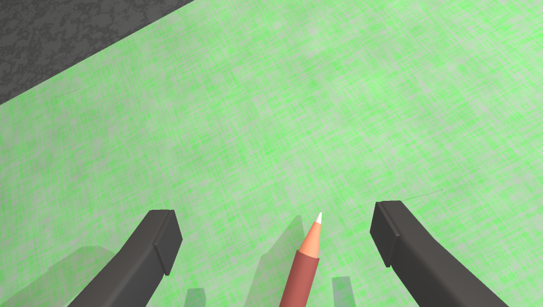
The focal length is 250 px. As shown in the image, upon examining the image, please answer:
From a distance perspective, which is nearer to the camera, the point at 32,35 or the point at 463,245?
the point at 463,245

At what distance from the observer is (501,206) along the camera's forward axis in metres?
0.185

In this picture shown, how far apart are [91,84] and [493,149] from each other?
391 millimetres

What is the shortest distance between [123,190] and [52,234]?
0.079m

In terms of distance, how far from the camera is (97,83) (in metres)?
0.278

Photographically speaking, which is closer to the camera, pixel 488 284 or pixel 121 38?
pixel 488 284

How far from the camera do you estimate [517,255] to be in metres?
0.175

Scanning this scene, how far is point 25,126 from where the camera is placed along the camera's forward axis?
278 millimetres

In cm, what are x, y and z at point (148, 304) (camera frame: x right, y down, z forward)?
(-10.2, 12.5, 20.6)

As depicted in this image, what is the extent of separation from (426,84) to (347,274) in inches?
6.83

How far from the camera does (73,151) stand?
0.850 ft

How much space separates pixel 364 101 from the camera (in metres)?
0.223

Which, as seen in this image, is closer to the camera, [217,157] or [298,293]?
[298,293]

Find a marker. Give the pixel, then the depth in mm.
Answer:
(303,269), 178 mm

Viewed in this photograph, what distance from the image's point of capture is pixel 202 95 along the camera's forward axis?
25.2 centimetres

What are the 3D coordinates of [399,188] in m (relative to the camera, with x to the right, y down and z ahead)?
(0.102, 0.028, 0.199)

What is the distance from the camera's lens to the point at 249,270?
0.201 meters

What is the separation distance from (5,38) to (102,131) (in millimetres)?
1899
